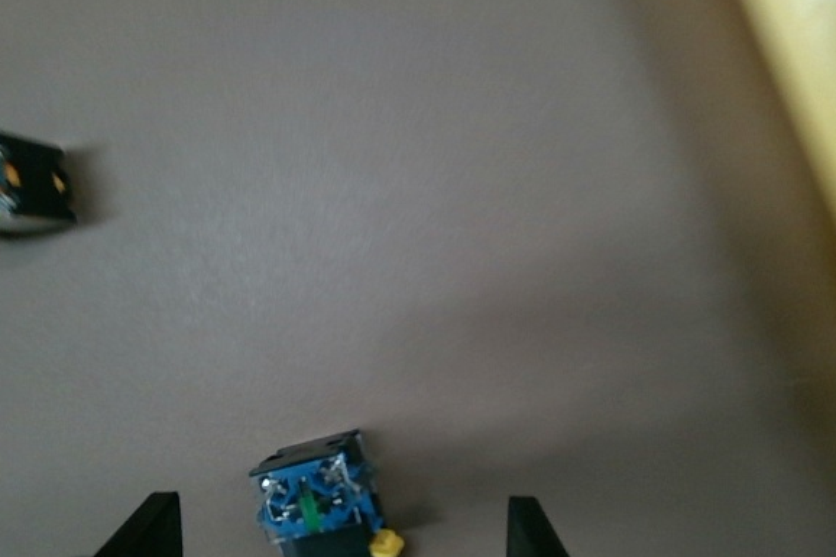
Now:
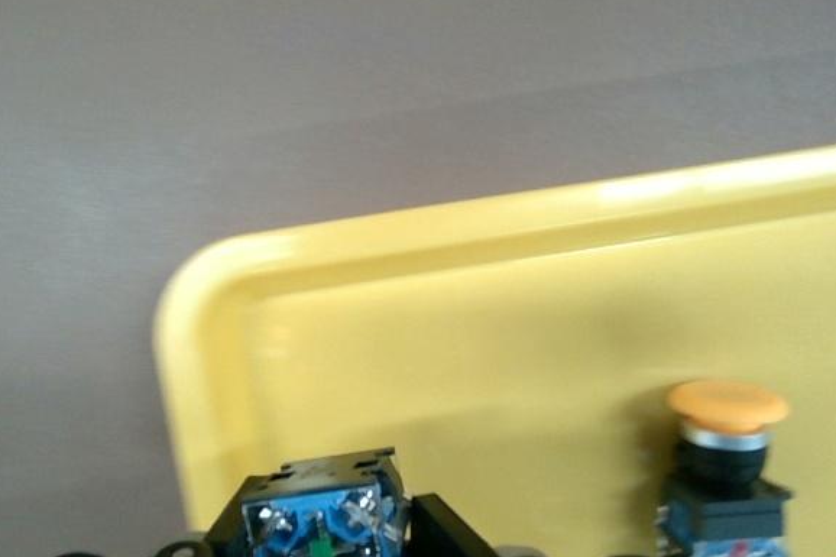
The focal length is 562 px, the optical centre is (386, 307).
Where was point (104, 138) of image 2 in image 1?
out of view
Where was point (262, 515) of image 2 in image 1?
on the gripper
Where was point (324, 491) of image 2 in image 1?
moved
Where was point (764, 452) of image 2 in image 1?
out of view
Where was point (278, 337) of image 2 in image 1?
out of view
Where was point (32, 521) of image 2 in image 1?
[530, 246]
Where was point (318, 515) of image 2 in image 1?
moved
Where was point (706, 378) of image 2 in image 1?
out of view
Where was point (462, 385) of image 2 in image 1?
out of view
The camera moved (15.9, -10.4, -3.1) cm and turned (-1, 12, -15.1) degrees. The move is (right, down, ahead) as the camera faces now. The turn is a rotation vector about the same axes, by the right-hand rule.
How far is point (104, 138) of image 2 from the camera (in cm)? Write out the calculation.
Match in image 1: out of view, so can't triangulate
Depth by eye ≈ 21.7 cm
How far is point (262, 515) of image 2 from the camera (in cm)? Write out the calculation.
Match in image 1: it moves with the camera, so can't triangulate
Depth by eye ≈ 12.9 cm
